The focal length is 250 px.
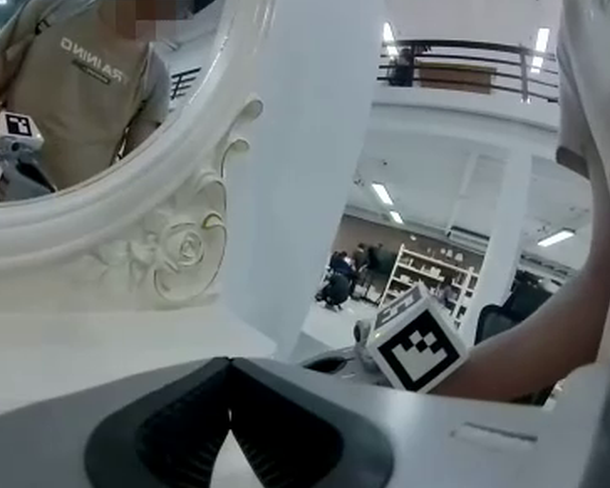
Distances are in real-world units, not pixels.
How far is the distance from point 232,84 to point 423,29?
4.275m

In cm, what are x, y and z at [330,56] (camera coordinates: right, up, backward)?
(8.4, 43.6, -52.7)

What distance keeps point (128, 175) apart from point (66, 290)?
0.139 metres

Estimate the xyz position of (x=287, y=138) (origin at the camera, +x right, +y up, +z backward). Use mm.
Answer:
(-27, 199, -459)

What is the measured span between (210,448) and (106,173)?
251mm

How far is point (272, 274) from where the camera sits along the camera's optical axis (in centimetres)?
58.0

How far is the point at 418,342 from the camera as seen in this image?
0.203 metres

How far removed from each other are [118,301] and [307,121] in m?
0.480

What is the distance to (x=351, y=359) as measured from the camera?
0.863 ft

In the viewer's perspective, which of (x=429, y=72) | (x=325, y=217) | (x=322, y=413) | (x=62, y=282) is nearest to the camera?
(x=322, y=413)

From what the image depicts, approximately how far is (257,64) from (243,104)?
2.59 inches

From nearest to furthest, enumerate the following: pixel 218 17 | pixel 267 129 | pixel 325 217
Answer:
pixel 218 17 < pixel 267 129 < pixel 325 217

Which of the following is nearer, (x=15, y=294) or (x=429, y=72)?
(x=15, y=294)

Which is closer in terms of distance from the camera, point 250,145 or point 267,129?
point 250,145

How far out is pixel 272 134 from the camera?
41.2 cm

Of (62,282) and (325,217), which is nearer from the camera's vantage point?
(62,282)

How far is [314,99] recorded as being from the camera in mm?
508

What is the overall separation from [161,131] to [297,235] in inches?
16.86

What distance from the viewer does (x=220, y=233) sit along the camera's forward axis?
1.147 feet

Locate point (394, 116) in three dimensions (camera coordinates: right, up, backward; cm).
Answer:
(108.9, 143.4, -279.8)

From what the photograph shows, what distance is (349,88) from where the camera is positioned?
2.187ft

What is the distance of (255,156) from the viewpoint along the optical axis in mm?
387

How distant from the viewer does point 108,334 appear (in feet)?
0.648
